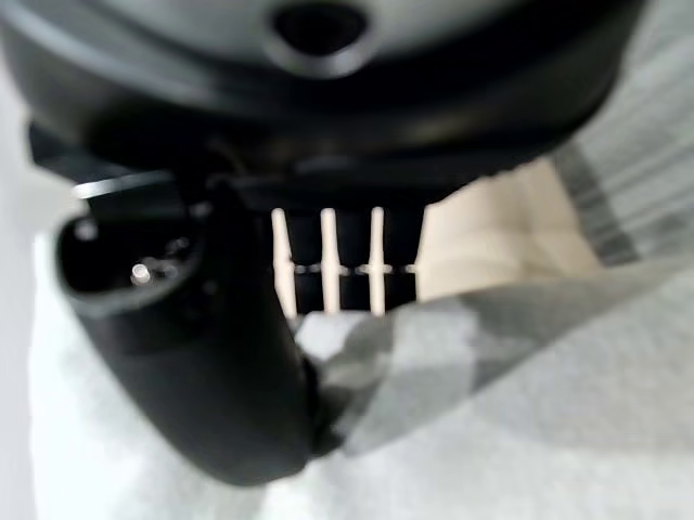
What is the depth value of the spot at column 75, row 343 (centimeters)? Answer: 11.8 cm
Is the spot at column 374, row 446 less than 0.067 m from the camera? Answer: No
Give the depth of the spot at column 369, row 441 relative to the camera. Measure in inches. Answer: 3.7 in
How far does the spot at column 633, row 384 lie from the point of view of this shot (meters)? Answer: 0.080 m
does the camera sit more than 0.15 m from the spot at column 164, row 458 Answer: No
